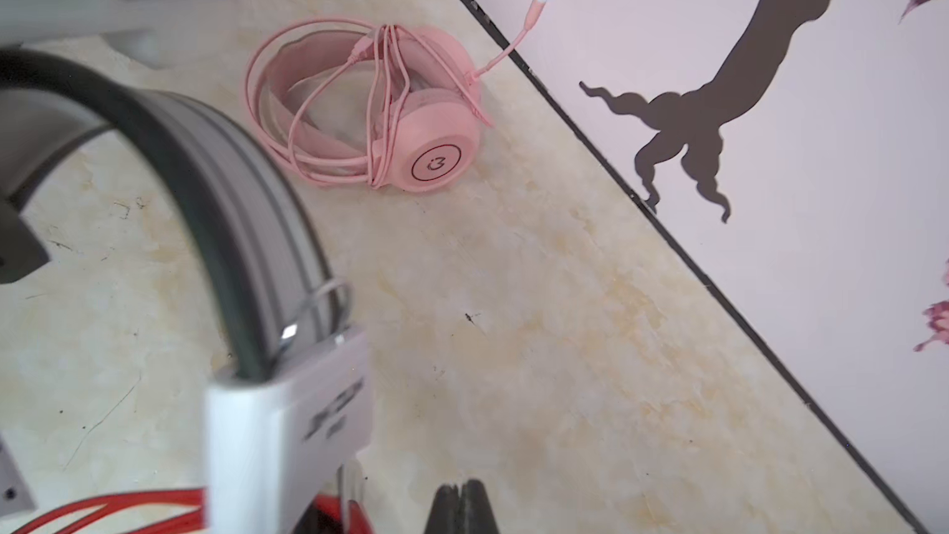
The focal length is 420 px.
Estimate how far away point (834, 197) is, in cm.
45.4
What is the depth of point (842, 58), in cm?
39.6
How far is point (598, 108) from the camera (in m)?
0.574
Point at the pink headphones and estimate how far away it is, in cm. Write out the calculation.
Location: (421, 132)
Edge pixels: (391, 24), (409, 191)
Span in pixels = √((409 - 391)² + (191 - 24)²) = 168 px
Physical span ≈ 15.8 cm
Depth = focal length × physical span / span in pixels = 420 × 15.8 / 168 = 39.5 cm
